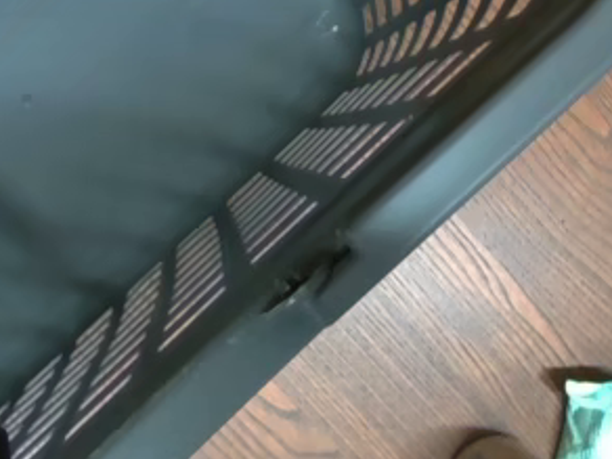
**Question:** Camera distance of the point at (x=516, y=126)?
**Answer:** ~0.162 m

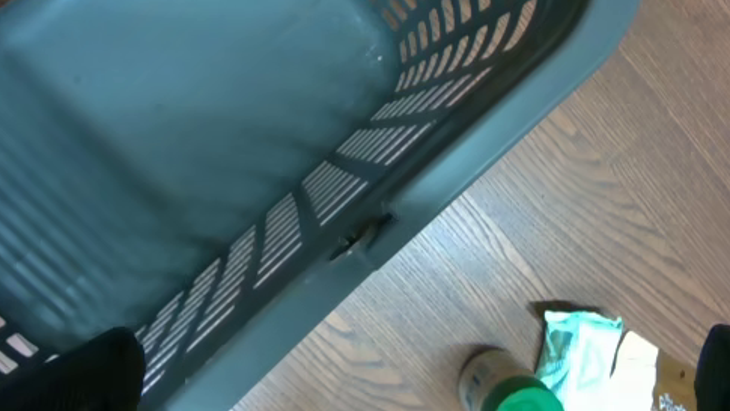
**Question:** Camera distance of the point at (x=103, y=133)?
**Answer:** ~0.388 m

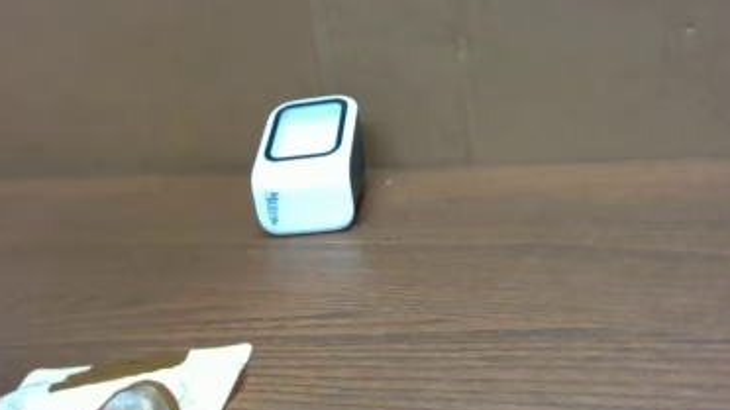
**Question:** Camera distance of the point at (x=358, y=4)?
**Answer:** ~0.624 m

